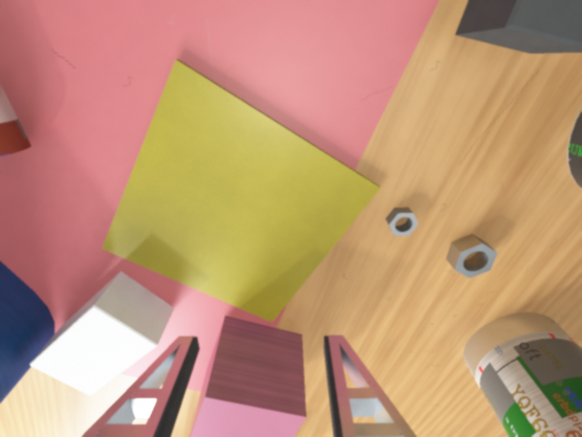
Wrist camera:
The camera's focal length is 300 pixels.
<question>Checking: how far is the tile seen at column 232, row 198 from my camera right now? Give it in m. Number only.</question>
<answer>0.146</answer>
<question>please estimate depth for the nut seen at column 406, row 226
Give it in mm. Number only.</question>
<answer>155</answer>
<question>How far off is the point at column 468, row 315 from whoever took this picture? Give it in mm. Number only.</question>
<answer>188</answer>
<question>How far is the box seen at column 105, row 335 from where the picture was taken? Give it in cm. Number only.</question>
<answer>15.4</answer>
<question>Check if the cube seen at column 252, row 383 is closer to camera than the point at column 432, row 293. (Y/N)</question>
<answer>Y</answer>
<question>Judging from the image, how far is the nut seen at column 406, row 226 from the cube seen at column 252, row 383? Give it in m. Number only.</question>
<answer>0.113</answer>
